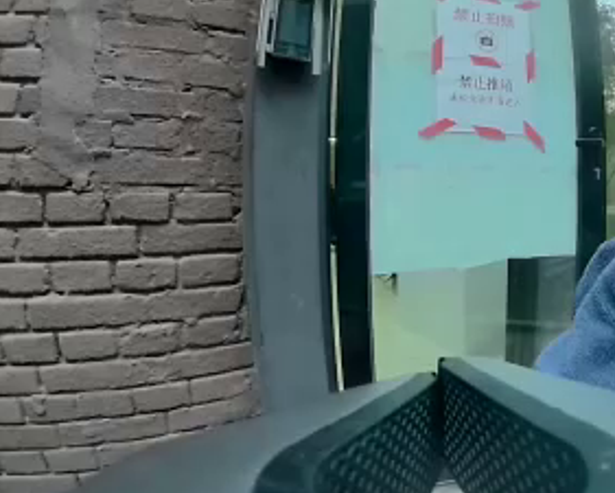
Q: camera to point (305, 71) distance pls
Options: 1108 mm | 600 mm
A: 600 mm
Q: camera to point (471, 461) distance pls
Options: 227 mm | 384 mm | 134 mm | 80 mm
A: 80 mm
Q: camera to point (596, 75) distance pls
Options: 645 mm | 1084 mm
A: 645 mm
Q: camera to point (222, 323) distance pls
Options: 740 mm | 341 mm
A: 740 mm
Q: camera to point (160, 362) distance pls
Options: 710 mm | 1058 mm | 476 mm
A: 710 mm
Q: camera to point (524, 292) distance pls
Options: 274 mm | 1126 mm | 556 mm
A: 1126 mm
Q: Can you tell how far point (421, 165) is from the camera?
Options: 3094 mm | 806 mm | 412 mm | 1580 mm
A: 806 mm
